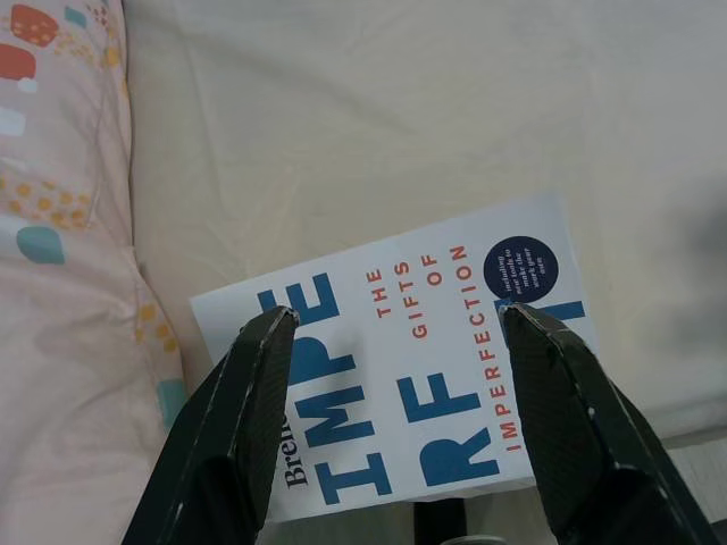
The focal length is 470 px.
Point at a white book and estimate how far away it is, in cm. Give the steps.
Location: (416, 376)
Endpoints: (372, 243), (444, 494)
Size in pixels = sqrt((444 - 372)^2 + (494 - 243)^2) = 261 px
Physical size: about 14.1 cm
Distance from the camera = focal length * physical size / size in pixels = 470 * 14.1 / 261 = 25.4 cm
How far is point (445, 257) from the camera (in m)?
0.241
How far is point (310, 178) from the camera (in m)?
0.320
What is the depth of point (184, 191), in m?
0.337
